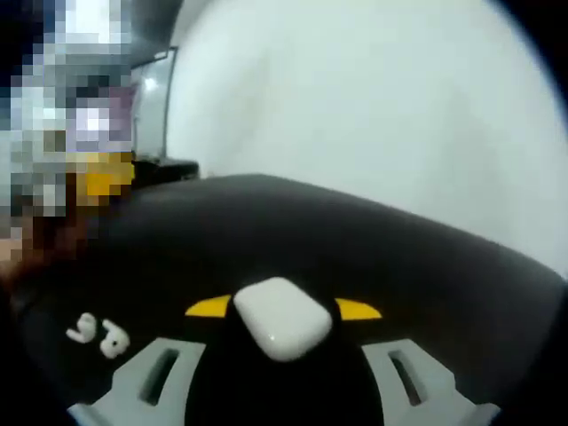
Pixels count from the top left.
Measured in 3D, the distance from the black table at pixel (373, 248) to the closed white charging case at pixel (281, 317) is sixteen centimetres.
The black table at pixel (373, 248) appears at a camera distance of twenty centimetres.
The depth at the closed white charging case at pixel (281, 317) is nine centimetres.
Comparing how far point (154, 287) and point (216, 90) are from the camera, the nearer is point (154, 287).
Point (269, 162) is at a depth of sixty-six centimetres.
Seen from the camera, point (298, 114) lies further off than point (273, 296) by about forty-two centimetres.
